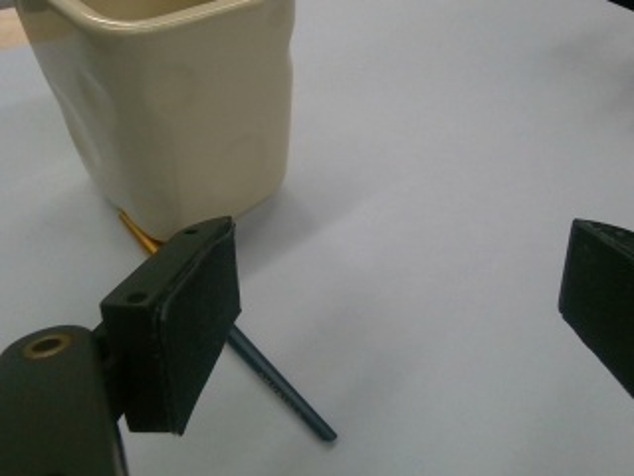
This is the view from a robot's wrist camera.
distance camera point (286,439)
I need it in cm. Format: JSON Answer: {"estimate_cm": 16}
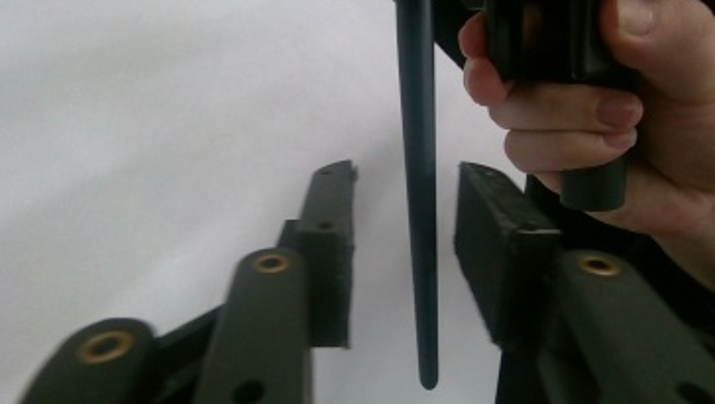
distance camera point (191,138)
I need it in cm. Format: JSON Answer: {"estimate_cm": 20}
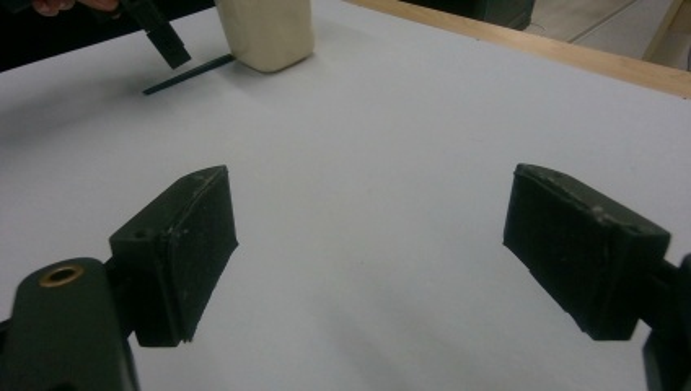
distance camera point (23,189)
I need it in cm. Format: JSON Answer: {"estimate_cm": 29}
